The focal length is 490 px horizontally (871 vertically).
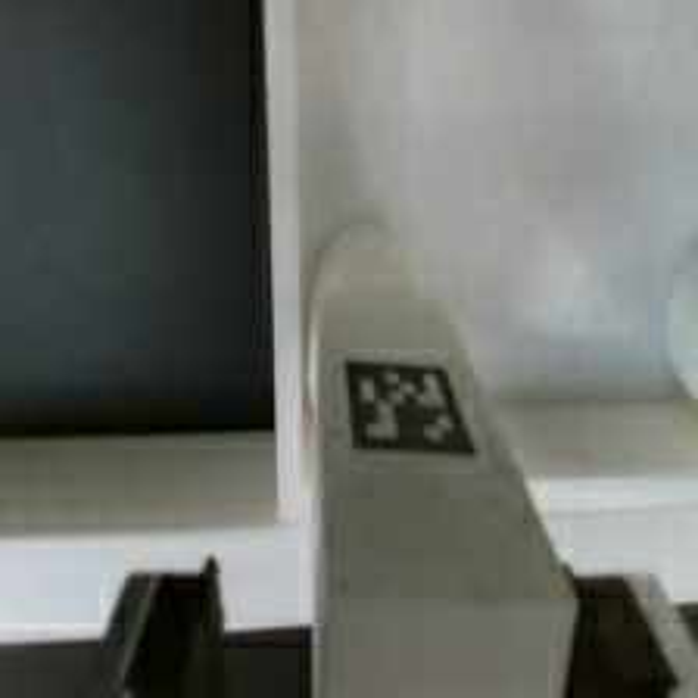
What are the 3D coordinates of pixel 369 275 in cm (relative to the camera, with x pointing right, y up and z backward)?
(0.4, 1.0, -13.4)

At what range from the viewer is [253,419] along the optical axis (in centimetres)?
15.9

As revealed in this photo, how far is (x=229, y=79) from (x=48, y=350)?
7.3 centimetres

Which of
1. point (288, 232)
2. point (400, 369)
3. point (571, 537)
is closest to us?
point (400, 369)

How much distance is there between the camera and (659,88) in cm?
14.0

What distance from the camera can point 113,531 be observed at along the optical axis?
5.40 inches

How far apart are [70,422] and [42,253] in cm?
3.1

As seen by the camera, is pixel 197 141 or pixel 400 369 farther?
pixel 197 141

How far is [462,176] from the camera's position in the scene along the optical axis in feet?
0.467

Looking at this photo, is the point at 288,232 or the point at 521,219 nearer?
the point at 288,232

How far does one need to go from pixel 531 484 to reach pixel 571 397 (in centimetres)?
3.0

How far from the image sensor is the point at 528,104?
0.454 feet

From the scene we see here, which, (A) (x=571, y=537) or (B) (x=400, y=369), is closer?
(B) (x=400, y=369)

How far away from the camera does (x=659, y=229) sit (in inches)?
5.88

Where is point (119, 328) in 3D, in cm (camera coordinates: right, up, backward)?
(-7.0, 0.2, -14.8)

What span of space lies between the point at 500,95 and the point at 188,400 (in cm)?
10.7

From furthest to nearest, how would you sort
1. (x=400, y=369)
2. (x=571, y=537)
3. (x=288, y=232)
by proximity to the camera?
(x=571, y=537) > (x=288, y=232) > (x=400, y=369)

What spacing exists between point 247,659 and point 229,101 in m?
0.110

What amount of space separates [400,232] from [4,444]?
0.126m

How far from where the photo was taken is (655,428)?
0.511 feet

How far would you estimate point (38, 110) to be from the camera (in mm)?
133

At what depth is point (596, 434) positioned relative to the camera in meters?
0.153

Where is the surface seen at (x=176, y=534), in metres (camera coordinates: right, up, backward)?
(-0.050, -0.030, -0.138)
